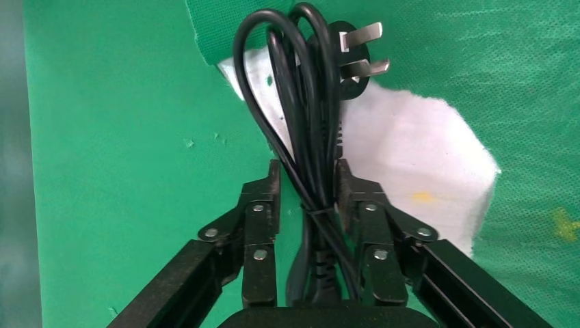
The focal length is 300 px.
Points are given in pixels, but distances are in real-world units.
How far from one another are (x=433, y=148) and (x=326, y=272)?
0.290ft

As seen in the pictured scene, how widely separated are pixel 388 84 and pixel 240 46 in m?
0.081

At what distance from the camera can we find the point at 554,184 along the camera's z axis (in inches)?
5.74

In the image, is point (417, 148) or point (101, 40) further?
point (101, 40)

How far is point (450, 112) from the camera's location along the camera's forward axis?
0.154 meters

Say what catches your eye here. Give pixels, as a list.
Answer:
- power cord [300, 103]

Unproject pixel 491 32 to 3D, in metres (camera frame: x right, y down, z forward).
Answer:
(0.096, -0.065, 0.141)

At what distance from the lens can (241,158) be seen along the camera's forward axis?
20.6 centimetres

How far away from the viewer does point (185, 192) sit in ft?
0.757

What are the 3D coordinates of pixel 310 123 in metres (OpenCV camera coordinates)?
(0.009, -0.021, 0.143)

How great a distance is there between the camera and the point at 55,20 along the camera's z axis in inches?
9.41

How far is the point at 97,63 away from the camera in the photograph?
0.233m

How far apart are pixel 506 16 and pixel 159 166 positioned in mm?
236

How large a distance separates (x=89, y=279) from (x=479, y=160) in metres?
0.361

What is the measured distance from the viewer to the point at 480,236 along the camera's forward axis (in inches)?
6.42

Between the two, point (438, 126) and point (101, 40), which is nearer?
point (438, 126)

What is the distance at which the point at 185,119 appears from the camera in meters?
0.215

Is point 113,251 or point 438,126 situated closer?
point 438,126
